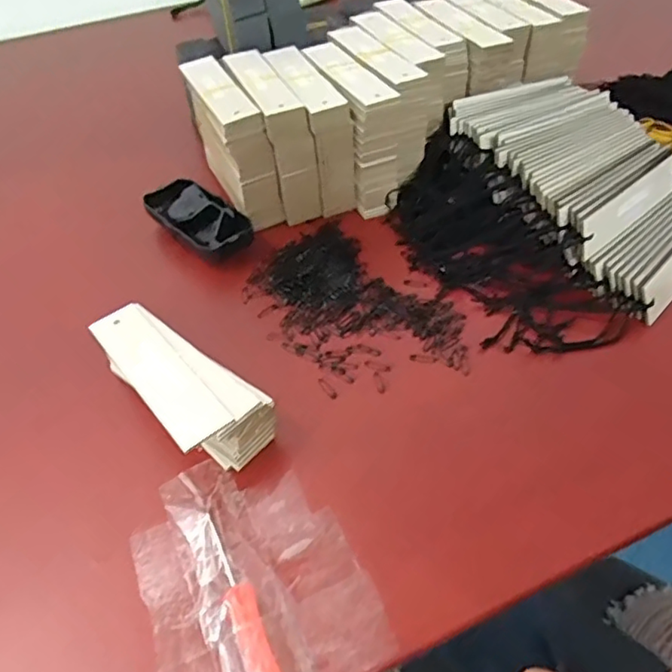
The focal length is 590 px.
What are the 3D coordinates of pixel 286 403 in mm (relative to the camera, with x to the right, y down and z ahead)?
(-33, 45, 397)

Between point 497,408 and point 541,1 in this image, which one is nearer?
point 497,408

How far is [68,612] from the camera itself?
23.17 inches

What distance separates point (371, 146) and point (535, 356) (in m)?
0.21

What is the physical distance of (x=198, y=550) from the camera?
12.85 inches

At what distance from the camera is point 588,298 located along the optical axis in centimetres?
43.9

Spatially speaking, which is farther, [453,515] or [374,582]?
[453,515]

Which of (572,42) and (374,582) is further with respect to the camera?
(572,42)

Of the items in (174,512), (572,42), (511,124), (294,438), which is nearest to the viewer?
(174,512)

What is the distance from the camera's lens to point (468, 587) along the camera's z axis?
0.32m

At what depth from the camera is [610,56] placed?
4.126 ft

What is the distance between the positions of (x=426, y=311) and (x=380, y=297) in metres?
0.04

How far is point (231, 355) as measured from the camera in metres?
0.43

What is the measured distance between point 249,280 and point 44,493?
0.35 m

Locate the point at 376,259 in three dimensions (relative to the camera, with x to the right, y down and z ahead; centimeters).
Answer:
(3.3, -6.3, 49.1)

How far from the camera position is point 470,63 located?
0.54 metres

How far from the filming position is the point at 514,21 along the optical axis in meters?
0.56

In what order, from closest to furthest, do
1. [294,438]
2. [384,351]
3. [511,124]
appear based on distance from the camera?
[294,438]
[384,351]
[511,124]

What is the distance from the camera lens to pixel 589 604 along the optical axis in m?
0.61

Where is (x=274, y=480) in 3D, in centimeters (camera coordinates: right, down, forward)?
(-3.7, 8.7, 35.7)

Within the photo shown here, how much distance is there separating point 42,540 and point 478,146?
1.885ft

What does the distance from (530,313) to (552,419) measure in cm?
8.4

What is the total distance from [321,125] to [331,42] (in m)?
0.12
